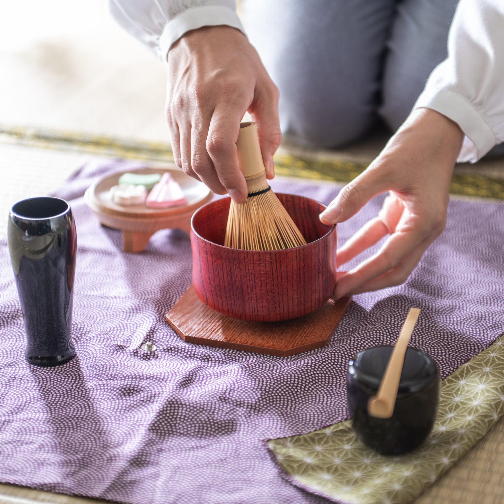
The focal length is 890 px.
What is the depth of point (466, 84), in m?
0.740
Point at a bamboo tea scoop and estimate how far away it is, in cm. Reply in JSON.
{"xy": [392, 371], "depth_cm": 54.4}
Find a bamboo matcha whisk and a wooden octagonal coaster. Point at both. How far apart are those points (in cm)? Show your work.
Bamboo matcha whisk: at (258, 205), depth: about 68.5 cm
Wooden octagonal coaster: at (255, 332), depth: about 69.4 cm
Offset across the image: about 9.9 cm
Depth offset = 69.4 - 68.5 = 0.9 cm
Distance = sqrt(offset across the image^2 + depth offset^2) = sqrt(9.9^2 + 0.9^2) = 9.9 cm
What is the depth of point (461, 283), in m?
0.767
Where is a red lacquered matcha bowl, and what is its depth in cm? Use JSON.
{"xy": [264, 268], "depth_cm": 65.3}
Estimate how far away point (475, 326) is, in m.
0.704
